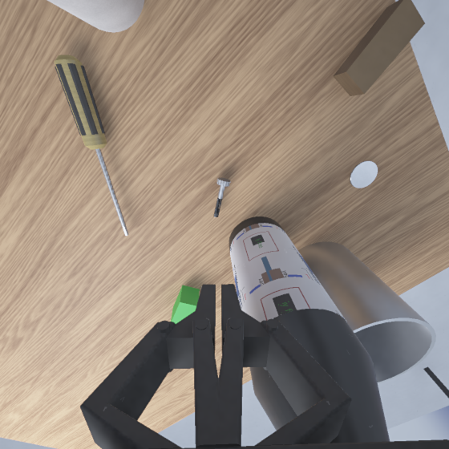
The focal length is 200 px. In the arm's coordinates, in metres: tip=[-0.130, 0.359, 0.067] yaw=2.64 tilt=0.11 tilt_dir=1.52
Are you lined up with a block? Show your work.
Block: pixel (184, 303)
Spot straight below the gripper: (213, 218)
Offset right in the image: about -0.032 m
Offset up in the image: about -0.088 m
Image right, in the arm's axes = (cos(yaw), sin(yaw)) = (cos(2.64), sin(2.64)) = (-0.877, 0.481)
Image up, in the arm's axes = (-sin(yaw), cos(yaw)) = (-0.481, -0.877)
Move = offset right * image right + offset up * image up = -0.032 * (-0.877, 0.481) + (-0.088) * (-0.481, -0.877) = (0.070, 0.062) m
New position = tip + move = (-0.130, 0.359) + (0.070, 0.062) = (-0.060, 0.421) m
Distance to move = sqrt(0.070^2 + 0.062^2) = 0.094 m
Lined up (within 0.02 m)? 0.094 >= 0.02, so no
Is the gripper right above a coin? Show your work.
Coin: pixel (363, 174)
Spot straight below the gripper: (213, 218)
Offset right in the image: about 0.141 m
Offset up in the image: about 0.043 m
Image right, in the arm's axes = (cos(yaw), sin(yaw)) = (cos(2.64), sin(2.64)) = (-0.877, 0.481)
Image up, in the arm's axes = (-sin(yaw), cos(yaw)) = (-0.481, -0.877)
Move = offset right * image right + offset up * image up = 0.141 * (-0.877, 0.481) + 0.043 * (-0.481, -0.877) = (-0.144, 0.030) m
New position = tip + move = (-0.130, 0.359) + (-0.144, 0.030) = (-0.274, 0.389) m
Distance to move = sqrt((-0.144)^2 + 0.030^2) = 0.147 m
Lined up (within 0.02 m)? 0.147 >= 0.02, so no
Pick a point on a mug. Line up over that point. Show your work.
Mug: pixel (371, 309)
Spot straight below the gripper: (213, 218)
Offset right in the image: about 0.111 m
Offset up in the image: about -0.034 m
Image right, in the arm's axes = (cos(yaw), sin(yaw)) = (cos(2.64), sin(2.64)) = (-0.877, 0.481)
Image up, in the arm's axes = (-sin(yaw), cos(yaw)) = (-0.481, -0.877)
Move = offset right * image right + offset up * image up = 0.111 * (-0.877, 0.481) + (-0.034) * (-0.481, -0.877) = (-0.081, 0.083) m
New position = tip + move = (-0.130, 0.359) + (-0.081, 0.083) = (-0.211, 0.442) m
Distance to move = sqrt((-0.081)^2 + 0.083^2) = 0.116 m
Already lined up (within 0.02 m)? 0.116 >= 0.02, so no
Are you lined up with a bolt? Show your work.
Bolt: pixel (222, 183)
Spot straight below the gripper: (213, 218)
Offset right in the image: about 0.007 m
Offset up in the image: about 0.038 m
Image right, in the arm's axes = (cos(yaw), sin(yaw)) = (cos(2.64), sin(2.64)) = (-0.877, 0.481)
Image up, in the arm's axes = (-sin(yaw), cos(yaw)) = (-0.481, -0.877)
Move = offset right * image right + offset up * image up = 0.007 * (-0.877, 0.481) + 0.038 * (-0.481, -0.877) = (-0.024, -0.030) m
New position = tip + move = (-0.130, 0.359) + (-0.024, -0.030) = (-0.154, 0.329) m
Distance to move = sqrt((-0.024)^2 + (-0.030)^2) = 0.038 m
Lined up (within 0.02 m)? 0.038 >= 0.02, so no
